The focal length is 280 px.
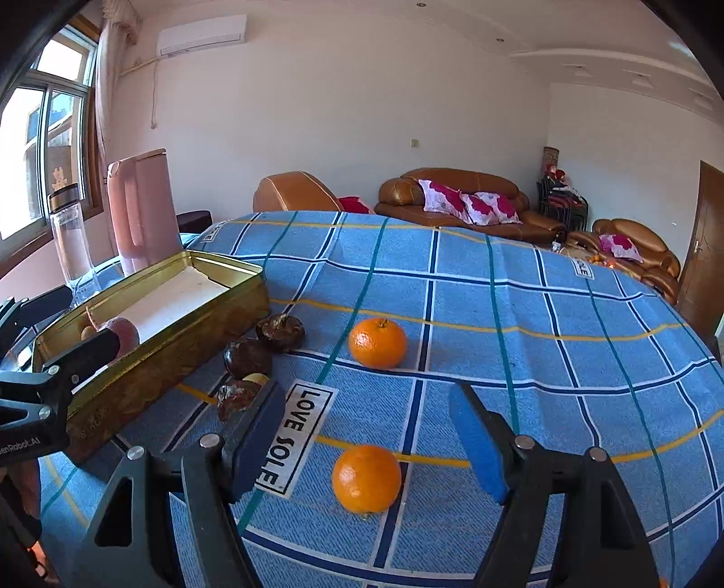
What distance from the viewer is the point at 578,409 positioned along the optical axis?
176 millimetres

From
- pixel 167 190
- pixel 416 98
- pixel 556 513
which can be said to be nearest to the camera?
pixel 556 513

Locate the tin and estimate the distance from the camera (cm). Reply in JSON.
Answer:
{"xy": [180, 334], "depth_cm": 19.5}

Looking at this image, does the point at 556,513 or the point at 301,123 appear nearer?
the point at 556,513

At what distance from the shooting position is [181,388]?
19.5 centimetres

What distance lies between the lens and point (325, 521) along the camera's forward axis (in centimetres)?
12.0

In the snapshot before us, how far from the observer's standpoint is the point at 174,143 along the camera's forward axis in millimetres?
1618

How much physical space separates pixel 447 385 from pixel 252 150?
251.6 cm

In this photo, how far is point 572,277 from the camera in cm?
30.7

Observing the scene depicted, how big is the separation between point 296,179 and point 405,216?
3.729ft

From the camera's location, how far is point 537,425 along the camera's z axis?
16.5 centimetres

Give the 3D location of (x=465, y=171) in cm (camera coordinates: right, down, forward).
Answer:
(110.4, -153.6, 263.7)

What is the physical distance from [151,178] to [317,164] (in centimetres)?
225.9

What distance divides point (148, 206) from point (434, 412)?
505 millimetres

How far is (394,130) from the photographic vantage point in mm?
2349

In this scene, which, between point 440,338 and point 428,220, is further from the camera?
point 428,220

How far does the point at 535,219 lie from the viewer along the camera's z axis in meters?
2.72

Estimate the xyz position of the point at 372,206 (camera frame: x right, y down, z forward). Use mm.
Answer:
(69, -1070, 2683)
